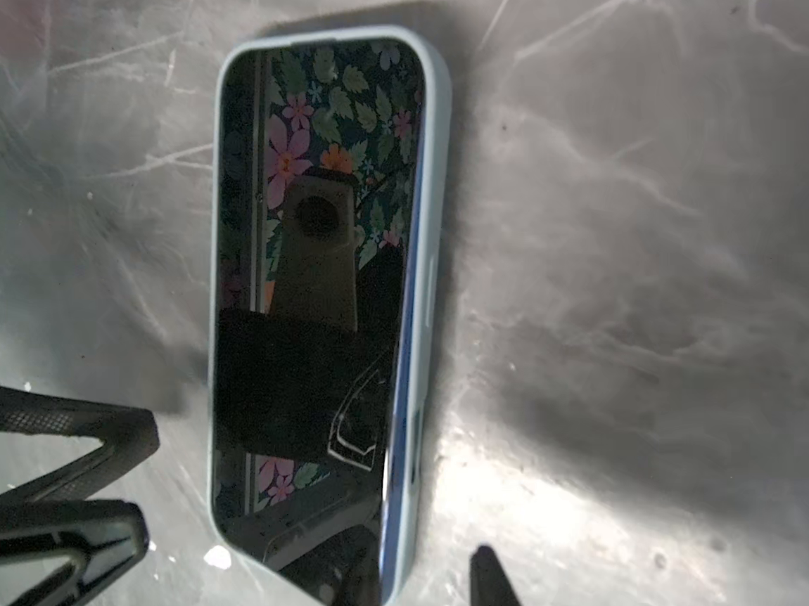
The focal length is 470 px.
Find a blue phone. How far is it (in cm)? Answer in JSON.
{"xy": [330, 102], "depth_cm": 12.8}
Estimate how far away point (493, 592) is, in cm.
7.6
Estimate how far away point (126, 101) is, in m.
0.168
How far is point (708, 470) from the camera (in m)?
0.109
